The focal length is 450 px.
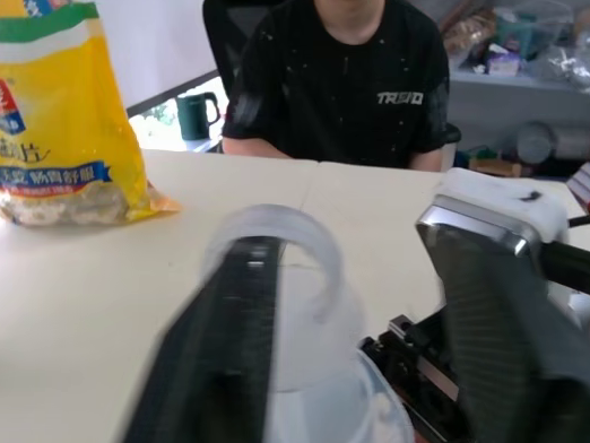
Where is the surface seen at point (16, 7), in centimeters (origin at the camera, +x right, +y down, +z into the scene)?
(-24.7, -19.1, 39.2)

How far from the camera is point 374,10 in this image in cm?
83.0

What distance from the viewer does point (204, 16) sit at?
105.1cm

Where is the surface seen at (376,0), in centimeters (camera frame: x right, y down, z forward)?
(15.6, -42.4, 82.5)

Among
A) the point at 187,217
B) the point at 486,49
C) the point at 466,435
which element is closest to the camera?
the point at 466,435

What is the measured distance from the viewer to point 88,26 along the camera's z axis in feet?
1.420

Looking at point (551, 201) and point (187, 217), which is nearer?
point (551, 201)

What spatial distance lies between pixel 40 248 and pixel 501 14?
1.441 metres

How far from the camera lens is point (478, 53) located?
139.8cm

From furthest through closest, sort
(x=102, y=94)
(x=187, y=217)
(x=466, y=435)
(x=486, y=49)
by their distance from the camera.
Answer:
1. (x=486, y=49)
2. (x=187, y=217)
3. (x=102, y=94)
4. (x=466, y=435)

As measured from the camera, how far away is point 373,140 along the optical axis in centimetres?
93.9

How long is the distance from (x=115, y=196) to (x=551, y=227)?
467mm

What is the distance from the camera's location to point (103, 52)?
1.467ft

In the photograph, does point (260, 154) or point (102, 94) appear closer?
point (102, 94)

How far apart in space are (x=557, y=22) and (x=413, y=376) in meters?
1.525

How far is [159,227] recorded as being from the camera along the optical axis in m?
0.533

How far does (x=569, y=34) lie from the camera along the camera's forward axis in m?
1.326

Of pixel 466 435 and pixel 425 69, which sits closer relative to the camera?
pixel 466 435

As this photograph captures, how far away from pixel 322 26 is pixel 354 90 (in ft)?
0.454

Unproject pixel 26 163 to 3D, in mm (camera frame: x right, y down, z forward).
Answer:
(-272, -59, 455)

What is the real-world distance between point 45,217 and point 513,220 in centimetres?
50.1

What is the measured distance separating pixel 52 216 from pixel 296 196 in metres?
0.294

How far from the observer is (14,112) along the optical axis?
42.7cm
